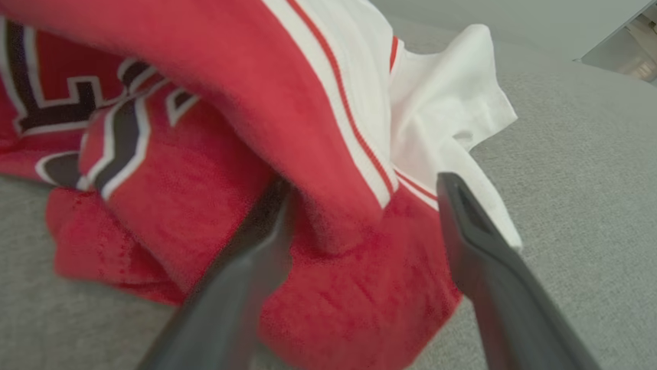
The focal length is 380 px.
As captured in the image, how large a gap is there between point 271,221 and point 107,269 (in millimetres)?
45

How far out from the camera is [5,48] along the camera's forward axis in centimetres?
9.0

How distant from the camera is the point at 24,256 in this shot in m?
0.112

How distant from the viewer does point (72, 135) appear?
111 mm

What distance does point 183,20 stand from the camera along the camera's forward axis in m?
0.073

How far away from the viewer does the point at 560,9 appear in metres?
0.711

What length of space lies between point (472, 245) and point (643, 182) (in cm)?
33.4

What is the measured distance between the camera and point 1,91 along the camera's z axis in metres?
0.097

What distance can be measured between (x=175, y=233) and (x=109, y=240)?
0.022m

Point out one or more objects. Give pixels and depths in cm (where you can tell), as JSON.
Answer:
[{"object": "lettered jersey", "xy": [116, 106]}, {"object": "seat", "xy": [629, 182], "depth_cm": 29.3}]

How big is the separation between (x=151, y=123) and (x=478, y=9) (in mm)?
719

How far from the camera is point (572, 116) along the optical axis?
1.033 ft

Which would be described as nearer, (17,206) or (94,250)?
(94,250)

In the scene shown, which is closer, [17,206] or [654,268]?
[17,206]

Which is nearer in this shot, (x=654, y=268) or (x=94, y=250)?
(x=94, y=250)

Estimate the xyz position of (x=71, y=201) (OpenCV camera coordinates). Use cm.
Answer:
(-7.1, 0.5, 10.8)

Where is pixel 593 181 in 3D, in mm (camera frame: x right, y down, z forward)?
(195, -2, 263)

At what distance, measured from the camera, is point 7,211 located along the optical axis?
116mm
